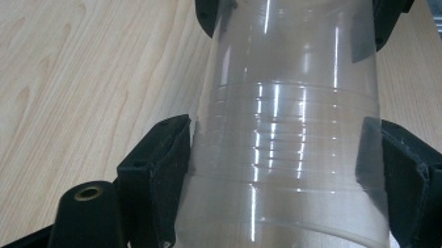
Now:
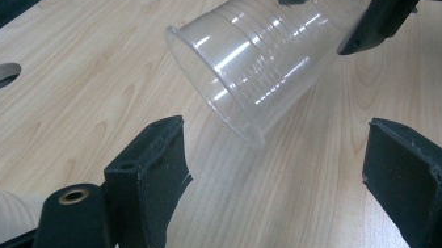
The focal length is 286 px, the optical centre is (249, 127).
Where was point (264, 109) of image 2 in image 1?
moved
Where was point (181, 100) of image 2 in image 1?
[88, 95]
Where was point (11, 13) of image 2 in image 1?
out of view
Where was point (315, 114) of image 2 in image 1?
hidden
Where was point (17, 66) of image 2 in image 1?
out of view
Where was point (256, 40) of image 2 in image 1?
moved
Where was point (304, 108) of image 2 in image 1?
hidden
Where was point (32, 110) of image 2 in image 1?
out of view
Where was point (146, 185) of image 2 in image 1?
on the gripper
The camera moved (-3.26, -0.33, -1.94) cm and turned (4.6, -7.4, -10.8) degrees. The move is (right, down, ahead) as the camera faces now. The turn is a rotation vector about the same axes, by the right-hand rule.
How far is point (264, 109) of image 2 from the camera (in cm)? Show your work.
Match in image 1: it moved, so can't triangulate
Depth ≈ 12.7 cm
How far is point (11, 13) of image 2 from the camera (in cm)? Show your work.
Match in image 1: out of view, so can't triangulate
Depth ≈ 171.3 cm
